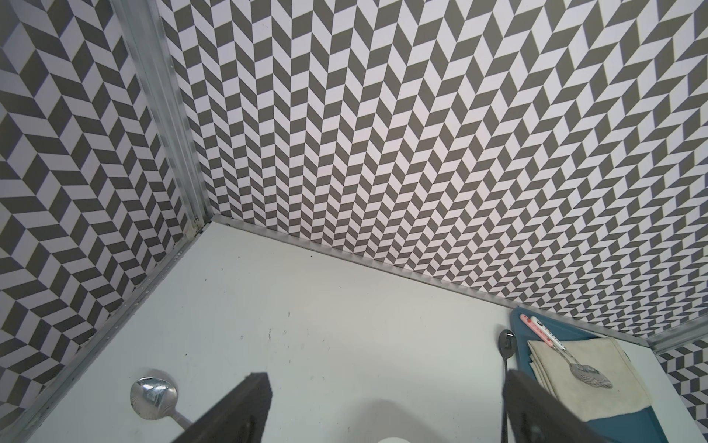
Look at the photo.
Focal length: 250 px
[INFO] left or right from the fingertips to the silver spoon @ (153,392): left
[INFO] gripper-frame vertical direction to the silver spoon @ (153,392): down
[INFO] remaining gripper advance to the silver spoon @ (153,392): 13.6 cm
